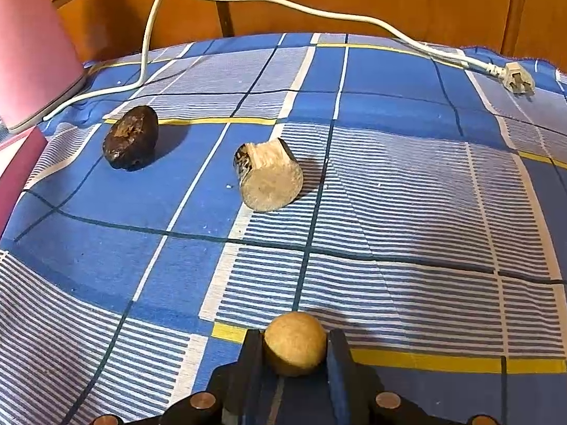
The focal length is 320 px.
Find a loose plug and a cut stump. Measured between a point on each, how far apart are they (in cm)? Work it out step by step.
Loose plug: pixel (518, 79), depth ≈ 22.6 cm
Cut stump: pixel (269, 181), depth ≈ 15.2 cm
Difference in the image plane ≈ 27.1 cm
Depth difference = 22.6 - 15.2 = 7.4 cm
Total distance = sqrt(difference in the image plane^2 + depth difference^2) = sqrt(27.1^2 + 7.4^2) = 28.1 cm
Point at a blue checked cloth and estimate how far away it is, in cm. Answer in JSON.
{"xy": [406, 202], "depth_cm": 16.2}
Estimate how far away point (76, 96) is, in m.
0.308
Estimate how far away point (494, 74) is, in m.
0.245
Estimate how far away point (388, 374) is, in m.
0.112
